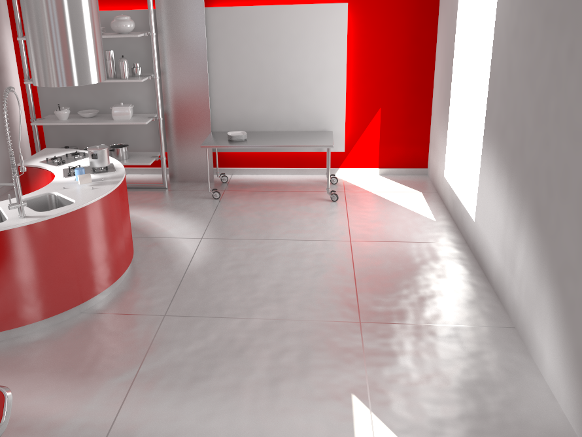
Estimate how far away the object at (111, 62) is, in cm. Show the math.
Endpoints: (108, 50), (111, 79)
Physical size: about 34.8 cm
Size in pixels = sqrt((111 - 108)^2 + (79 - 50)^2) = 29 px
Focal length: about 580 px
Depth = focal length * physical size / size in pixels = 580 * 34.8 / 29 = 696.0 cm
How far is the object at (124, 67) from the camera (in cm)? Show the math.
Endpoints: (122, 54), (125, 79)
Physical size: about 29.1 cm
Size in pixels = sqrt((125 - 122)^2 + (79 - 54)^2) = 25 px
Depth = focal length * physical size / size in pixels = 580 * 29.1 / 25 = 675.1 cm
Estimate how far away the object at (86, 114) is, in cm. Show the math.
Endpoints: (77, 112), (99, 111)
Physical size: about 28.0 cm
Size in pixels = sqrt((99 - 77)^2 + (112 - 111)^2) = 22 px
Depth = focal length * physical size / size in pixels = 580 * 28.0 / 22 = 738.2 cm
